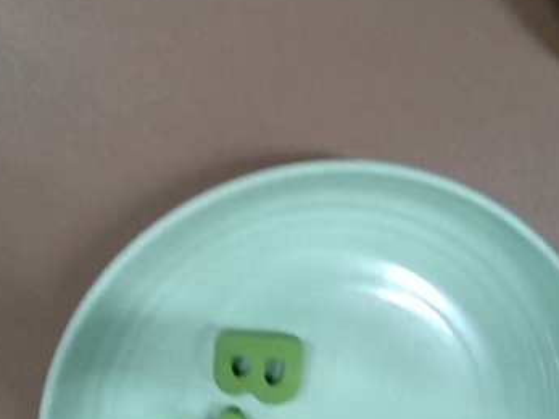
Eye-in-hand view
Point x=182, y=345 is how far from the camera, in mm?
Estimated at 214 millimeters.
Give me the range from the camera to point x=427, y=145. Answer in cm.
I'd say 22.4 centimeters.
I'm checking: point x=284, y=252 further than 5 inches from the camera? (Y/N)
Y
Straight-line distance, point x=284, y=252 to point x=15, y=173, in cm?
Approximately 9.5 centimeters.
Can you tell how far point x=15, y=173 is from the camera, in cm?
Looks like 21.2 centimeters.
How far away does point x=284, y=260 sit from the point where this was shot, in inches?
8.5 inches, roughly.
